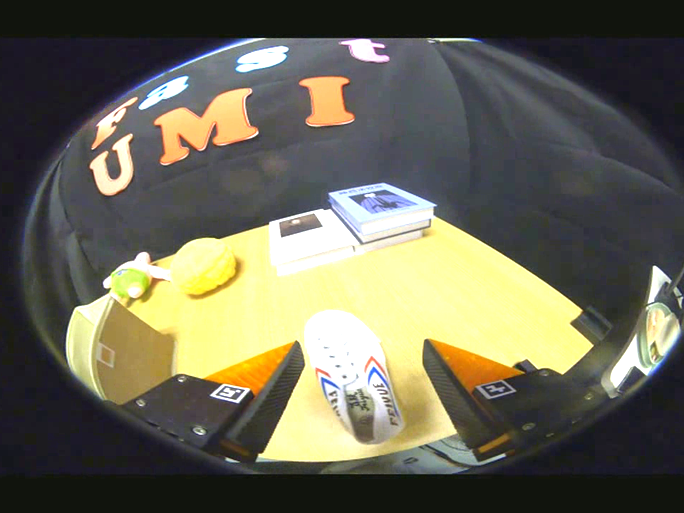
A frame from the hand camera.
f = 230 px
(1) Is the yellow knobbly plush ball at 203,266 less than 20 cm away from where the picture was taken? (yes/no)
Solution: No.
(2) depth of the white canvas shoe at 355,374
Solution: 18.8 cm.
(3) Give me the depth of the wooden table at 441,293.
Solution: 32.1 cm.
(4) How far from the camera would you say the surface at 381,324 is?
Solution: 29.5 cm.
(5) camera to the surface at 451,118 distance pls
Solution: 71.8 cm.
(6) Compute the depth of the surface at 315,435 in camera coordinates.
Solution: 17.5 cm.
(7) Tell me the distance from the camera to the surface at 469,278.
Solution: 33.2 cm.
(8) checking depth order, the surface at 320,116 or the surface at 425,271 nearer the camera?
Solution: The surface at 425,271.
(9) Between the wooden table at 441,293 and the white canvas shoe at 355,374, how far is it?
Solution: 20.1 cm.
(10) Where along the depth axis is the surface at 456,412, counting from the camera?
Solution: 7.0 cm.
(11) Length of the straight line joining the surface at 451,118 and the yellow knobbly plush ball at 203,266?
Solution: 102.1 cm.
